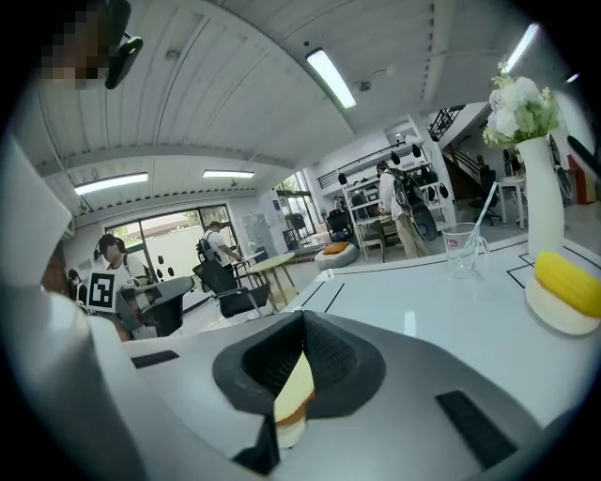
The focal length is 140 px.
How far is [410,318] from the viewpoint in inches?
7.84

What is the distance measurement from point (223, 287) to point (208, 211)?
141.27 inches

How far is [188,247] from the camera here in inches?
130.61

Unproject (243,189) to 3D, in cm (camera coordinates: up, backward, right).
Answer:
(183.6, -460.9, -211.7)

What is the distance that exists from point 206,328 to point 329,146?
4806 mm

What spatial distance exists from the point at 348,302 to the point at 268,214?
16.274 ft

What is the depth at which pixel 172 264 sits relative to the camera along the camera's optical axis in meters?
2.876

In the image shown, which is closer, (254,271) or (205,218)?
(254,271)

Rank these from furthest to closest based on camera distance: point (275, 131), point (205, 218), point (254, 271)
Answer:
1. point (205, 218)
2. point (275, 131)
3. point (254, 271)

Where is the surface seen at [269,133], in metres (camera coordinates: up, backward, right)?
(2.082, -2.318, -0.672)

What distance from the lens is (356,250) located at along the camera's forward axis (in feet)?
9.505

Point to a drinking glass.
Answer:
[463,245]

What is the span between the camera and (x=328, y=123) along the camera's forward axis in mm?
2477

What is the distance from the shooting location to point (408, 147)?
2.053 m

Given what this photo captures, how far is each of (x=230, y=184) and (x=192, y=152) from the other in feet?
6.974

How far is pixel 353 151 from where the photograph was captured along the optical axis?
17.481 ft

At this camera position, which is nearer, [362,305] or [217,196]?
[362,305]

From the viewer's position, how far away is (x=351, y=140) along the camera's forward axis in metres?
2.989
